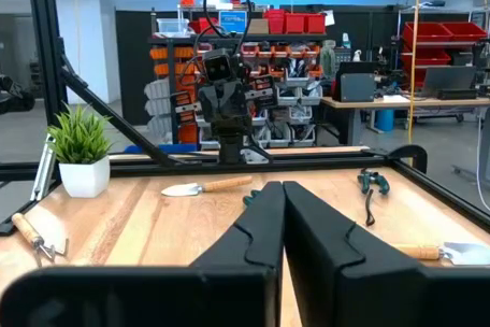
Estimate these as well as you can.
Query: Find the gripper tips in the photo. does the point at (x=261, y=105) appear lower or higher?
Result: In the photo, the point at (x=261, y=105) appears higher than the gripper tips.
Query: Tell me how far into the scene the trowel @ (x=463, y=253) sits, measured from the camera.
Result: The trowel @ (x=463, y=253) is at a depth of 44.4 cm.
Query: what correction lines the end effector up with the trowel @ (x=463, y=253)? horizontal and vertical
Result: For a straight-on approach to the trowel @ (x=463, y=253), shift the end effector 26.5 cm to the right and 23.9 cm down.
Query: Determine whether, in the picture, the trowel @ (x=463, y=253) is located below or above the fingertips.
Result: The trowel @ (x=463, y=253) appears below the fingertips in the picture.
